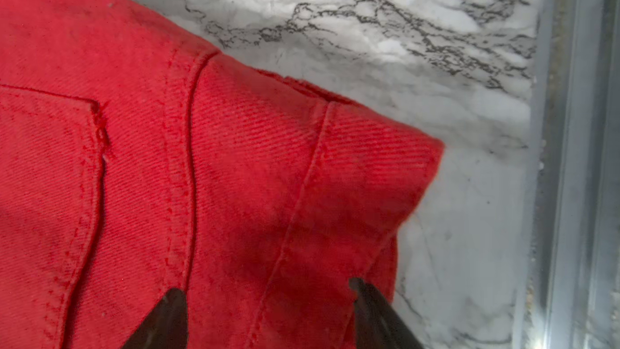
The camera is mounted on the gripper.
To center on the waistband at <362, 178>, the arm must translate right.
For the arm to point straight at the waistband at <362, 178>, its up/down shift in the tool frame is 1.5 inches up.
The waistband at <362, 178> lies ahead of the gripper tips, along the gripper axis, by 1 centimetre.
